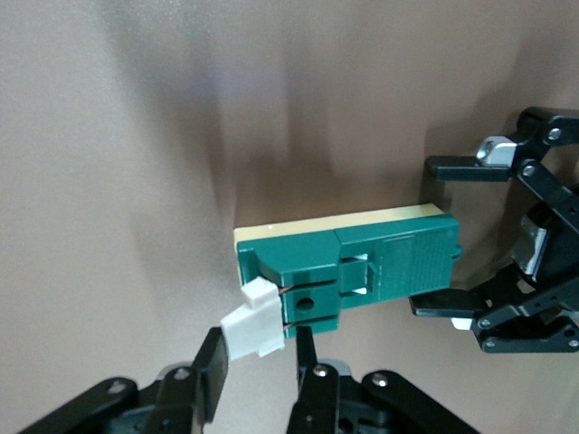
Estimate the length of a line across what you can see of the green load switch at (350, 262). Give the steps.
Actual size ≈ 5.0 cm
Endpoints: (344, 215), (356, 306)
Apparent size = √((356 - 344)² + (306 - 215)²) = 92 px
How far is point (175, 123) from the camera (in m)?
0.165
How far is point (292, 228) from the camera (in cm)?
19.0
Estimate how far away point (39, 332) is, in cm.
20.2
